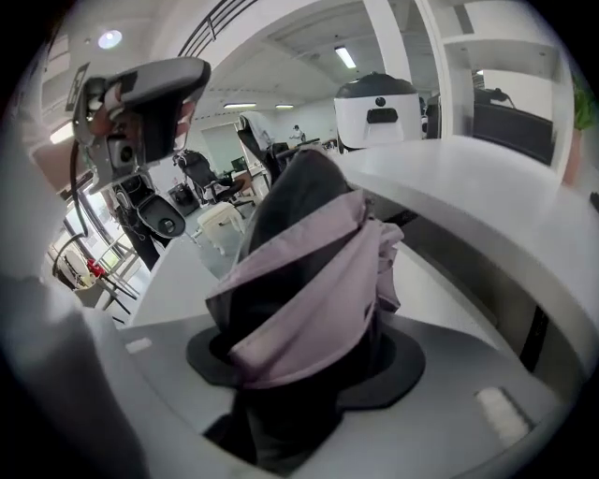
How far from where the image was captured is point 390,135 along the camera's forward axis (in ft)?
2.002

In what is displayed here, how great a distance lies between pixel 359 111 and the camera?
1.975 feet

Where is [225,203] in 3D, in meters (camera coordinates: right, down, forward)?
(-0.801, -0.346, 1.339)

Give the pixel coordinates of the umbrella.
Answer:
[309,291]

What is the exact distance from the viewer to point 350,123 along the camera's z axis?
0.679m

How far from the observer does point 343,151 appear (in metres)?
0.861

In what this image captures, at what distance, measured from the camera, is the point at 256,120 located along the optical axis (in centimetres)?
96.6

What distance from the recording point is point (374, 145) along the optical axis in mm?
674

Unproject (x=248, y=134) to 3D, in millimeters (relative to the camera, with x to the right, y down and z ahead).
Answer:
(-454, -864, 994)

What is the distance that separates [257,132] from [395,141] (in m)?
1.024

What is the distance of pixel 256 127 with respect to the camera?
3.180 ft

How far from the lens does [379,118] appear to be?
57.5 cm
